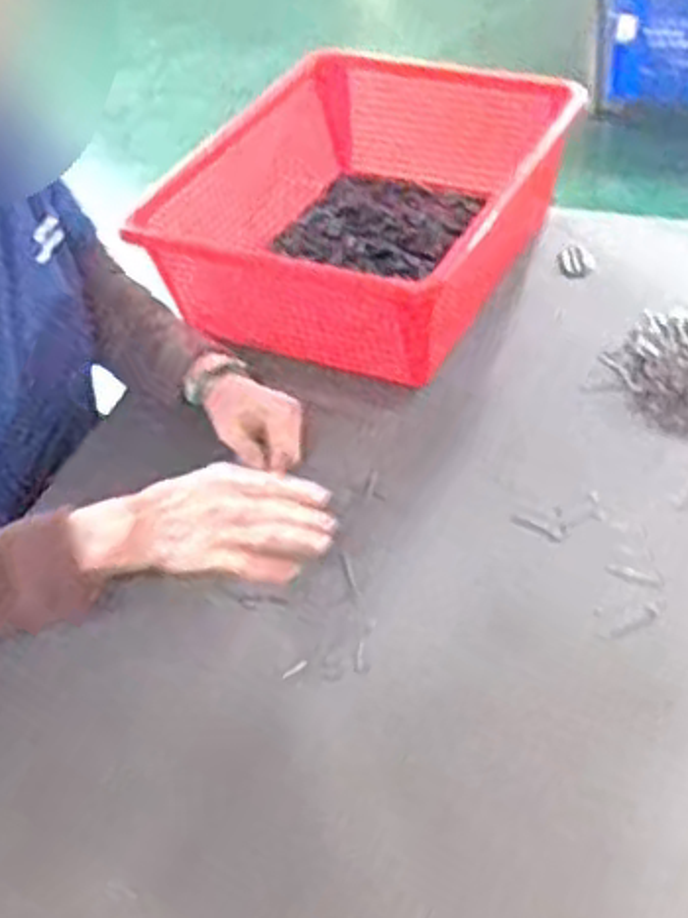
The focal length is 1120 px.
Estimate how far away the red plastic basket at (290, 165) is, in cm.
107.3
